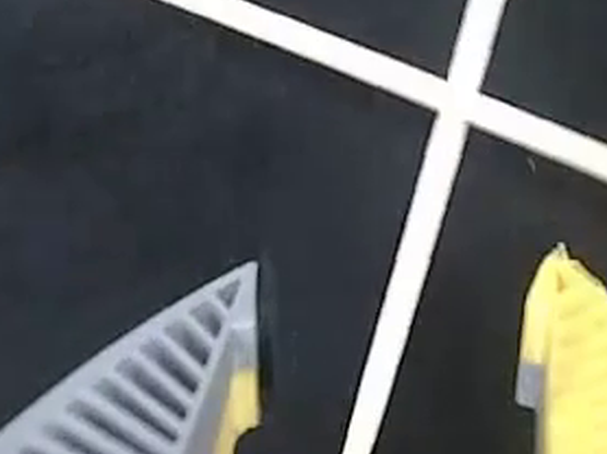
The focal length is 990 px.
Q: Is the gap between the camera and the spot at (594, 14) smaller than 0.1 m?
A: no
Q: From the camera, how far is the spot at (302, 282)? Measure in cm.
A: about 19.7 cm
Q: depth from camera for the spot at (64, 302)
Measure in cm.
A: about 19.4 cm
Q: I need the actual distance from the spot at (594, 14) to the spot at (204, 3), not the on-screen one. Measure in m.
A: about 0.077 m
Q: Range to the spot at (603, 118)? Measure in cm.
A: about 19.7 cm
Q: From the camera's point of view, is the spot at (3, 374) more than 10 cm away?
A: yes
